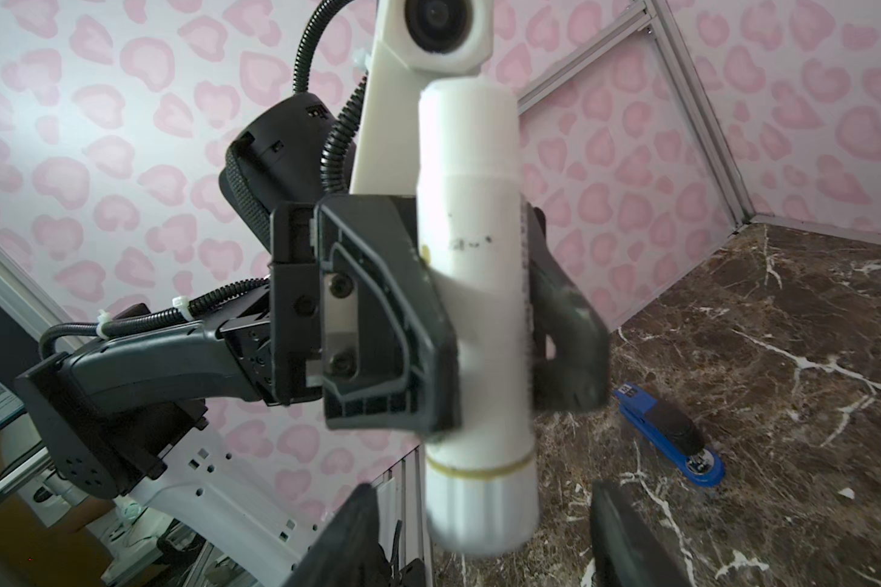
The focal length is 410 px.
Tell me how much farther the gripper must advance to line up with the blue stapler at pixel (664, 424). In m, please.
0.242 meters
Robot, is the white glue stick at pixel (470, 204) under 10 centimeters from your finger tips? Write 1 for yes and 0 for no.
1
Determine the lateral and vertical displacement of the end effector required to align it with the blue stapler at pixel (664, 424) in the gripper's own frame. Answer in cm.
20.0 centimeters to the right, then 27.6 centimeters down
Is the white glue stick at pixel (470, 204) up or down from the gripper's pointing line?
up
